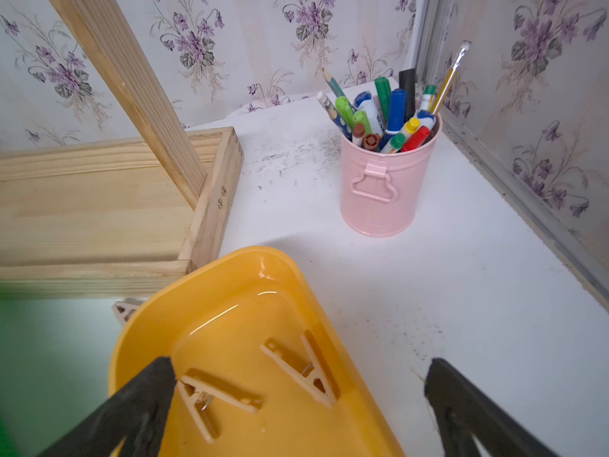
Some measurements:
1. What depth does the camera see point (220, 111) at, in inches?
21.7
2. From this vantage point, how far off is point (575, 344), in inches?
8.9
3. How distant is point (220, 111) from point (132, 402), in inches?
22.6
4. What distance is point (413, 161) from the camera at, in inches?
9.0
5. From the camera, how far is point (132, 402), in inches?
2.8
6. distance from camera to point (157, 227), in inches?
13.9
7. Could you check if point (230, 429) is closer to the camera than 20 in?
Yes.
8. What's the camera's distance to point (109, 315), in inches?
11.4
